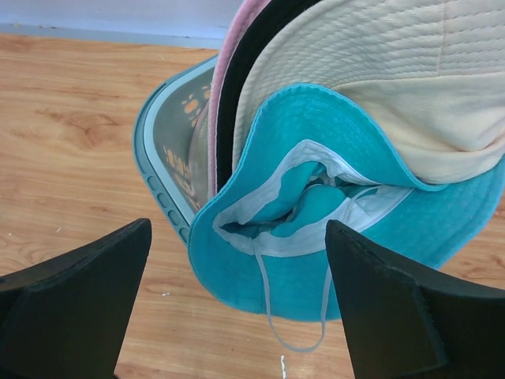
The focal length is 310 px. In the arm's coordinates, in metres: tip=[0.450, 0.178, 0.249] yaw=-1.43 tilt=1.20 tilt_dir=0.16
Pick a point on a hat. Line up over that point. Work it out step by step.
Hat: at (420, 62)
Spot straight below the gripper: (246, 247)
Error right in the image ~ 0.093 m
Error up in the image ~ 0.079 m
Image right, in the arm's axes = (cos(yaw), sin(yaw)) = (cos(-1.43), sin(-1.43)) = (0.140, -0.990)
Image up, in the arm's axes = (-sin(yaw), cos(yaw)) = (0.990, 0.140)
Move = error right * image right + error up * image up = 0.093 * (0.140, -0.990) + 0.079 * (0.990, 0.140) = (0.091, -0.081) m
New position = tip + move = (0.450, 0.178) + (0.091, -0.081) = (0.541, 0.097) m
Distance to move = sqrt(0.091**2 + (-0.081)**2) = 0.122 m
Lined up before moving (within 0.02 m)? 0.122 >= 0.02, so no
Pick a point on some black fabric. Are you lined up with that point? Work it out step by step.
Black fabric: at (279, 12)
Spot straight below the gripper: (246, 247)
Error right in the image ~ 0.023 m
Error up in the image ~ 0.098 m
Image right, in the arm's axes = (cos(yaw), sin(yaw)) = (cos(-1.43), sin(-1.43)) = (0.140, -0.990)
Image up, in the arm's axes = (-sin(yaw), cos(yaw)) = (0.990, 0.140)
Move = error right * image right + error up * image up = 0.023 * (0.140, -0.990) + 0.098 * (0.990, 0.140) = (0.100, -0.009) m
New position = tip + move = (0.450, 0.178) + (0.100, -0.009) = (0.550, 0.169) m
Distance to move = sqrt(0.100**2 + (-0.009)**2) = 0.100 m
Lined up (within 0.02 m)? 0.100 >= 0.02, so no
